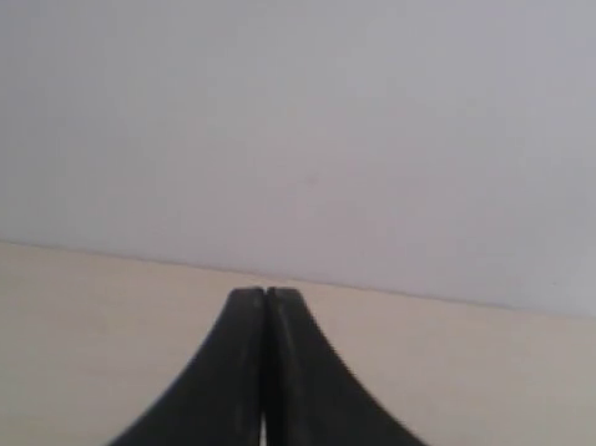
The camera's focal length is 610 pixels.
In this picture, how far from the camera is the spot at (304, 208)? Reply in plain English.
It's roughly 69.6 cm from the lens.

distance camera the spot at (235, 28)
Reply in plain English.
I'd say 60.1 cm.

Say the depth of the spot at (557, 295). Reply in plain English.
Roughly 78.4 cm.

Quick one: depth of the spot at (196, 217)? Reply in plain English.
About 68.2 cm from the camera.

Camera-to-spot at (428, 72) range? Reply in plain English.
The depth is 64.6 cm.

Tell me the distance between the camera and the spot at (372, 219). Reply in plain English.
71.2 cm.

